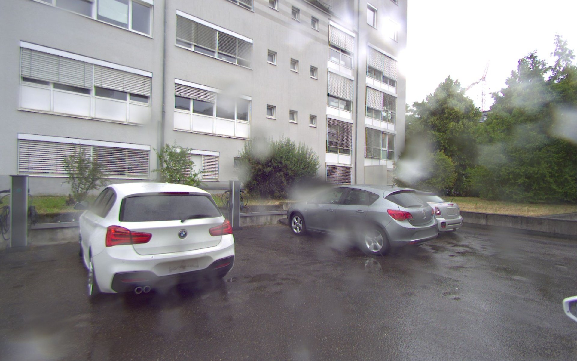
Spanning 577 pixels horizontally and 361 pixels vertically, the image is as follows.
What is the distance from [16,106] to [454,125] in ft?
110

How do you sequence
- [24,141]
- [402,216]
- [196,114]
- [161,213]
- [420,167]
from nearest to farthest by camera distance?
[161,213] < [402,216] < [24,141] < [196,114] < [420,167]

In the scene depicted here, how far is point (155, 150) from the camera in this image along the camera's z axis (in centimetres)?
1314

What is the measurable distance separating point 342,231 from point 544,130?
15.9 metres

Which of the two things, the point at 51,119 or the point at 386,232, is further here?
the point at 51,119

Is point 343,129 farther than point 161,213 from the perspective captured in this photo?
Yes

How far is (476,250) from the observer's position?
970cm

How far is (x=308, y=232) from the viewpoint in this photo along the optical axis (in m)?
8.61

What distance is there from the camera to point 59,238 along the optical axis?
6.69 meters

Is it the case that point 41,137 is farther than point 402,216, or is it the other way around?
point 41,137

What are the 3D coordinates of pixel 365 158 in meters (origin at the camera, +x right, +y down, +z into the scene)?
(5.89, -1.84, 23.35)

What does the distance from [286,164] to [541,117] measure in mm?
16293

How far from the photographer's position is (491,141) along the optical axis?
1702cm

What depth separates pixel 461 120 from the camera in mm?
31695

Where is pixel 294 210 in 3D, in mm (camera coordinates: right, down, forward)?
(124, 793, 8805)

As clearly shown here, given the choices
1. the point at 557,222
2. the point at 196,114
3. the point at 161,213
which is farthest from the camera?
the point at 196,114

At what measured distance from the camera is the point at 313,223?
8.09 meters

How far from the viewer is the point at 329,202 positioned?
300 inches

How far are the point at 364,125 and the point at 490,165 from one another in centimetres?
912

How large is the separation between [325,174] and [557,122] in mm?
13747

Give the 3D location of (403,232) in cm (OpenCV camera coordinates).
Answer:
(235, 100, 615)

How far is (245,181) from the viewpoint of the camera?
11.8 m

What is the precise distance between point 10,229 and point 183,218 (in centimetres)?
470
